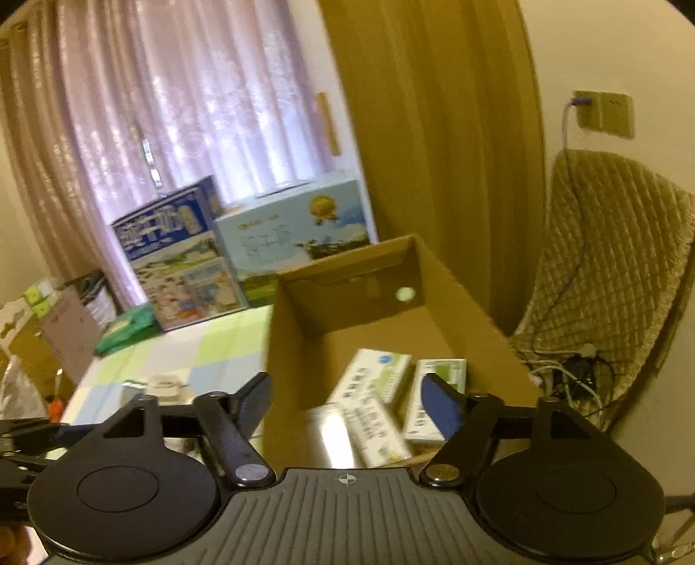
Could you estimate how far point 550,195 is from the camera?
0.645 m

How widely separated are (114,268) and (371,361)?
166.5 centimetres

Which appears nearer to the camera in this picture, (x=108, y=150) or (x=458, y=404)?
(x=458, y=404)

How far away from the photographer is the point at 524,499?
0.045m

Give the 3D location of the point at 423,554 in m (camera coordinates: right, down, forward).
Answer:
(0.012, 0.038, 0.037)

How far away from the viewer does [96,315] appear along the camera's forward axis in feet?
4.211

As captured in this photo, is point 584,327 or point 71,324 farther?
point 71,324

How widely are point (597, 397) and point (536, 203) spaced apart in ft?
1.759

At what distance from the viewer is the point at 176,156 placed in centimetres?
129.2

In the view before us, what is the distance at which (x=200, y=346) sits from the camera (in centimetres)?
59.7

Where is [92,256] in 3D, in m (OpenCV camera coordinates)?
(-1.454, -0.252, 1.439)

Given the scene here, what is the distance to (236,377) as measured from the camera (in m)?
0.498

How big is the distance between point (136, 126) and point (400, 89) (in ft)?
4.315

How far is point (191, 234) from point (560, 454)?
2.080ft

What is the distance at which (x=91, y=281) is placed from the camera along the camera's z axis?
4.317 feet

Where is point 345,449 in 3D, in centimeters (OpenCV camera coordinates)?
(-0.1, 14.4, 29.2)

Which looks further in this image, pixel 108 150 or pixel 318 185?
pixel 108 150

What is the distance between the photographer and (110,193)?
1.286 m

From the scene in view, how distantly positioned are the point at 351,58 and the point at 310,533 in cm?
73.6

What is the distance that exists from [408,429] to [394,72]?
2.193ft

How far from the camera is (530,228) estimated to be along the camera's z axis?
2.641 ft

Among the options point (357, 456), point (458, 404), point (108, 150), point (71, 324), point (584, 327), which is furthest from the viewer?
point (108, 150)

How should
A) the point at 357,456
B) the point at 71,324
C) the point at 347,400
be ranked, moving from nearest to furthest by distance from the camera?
the point at 357,456 → the point at 347,400 → the point at 71,324
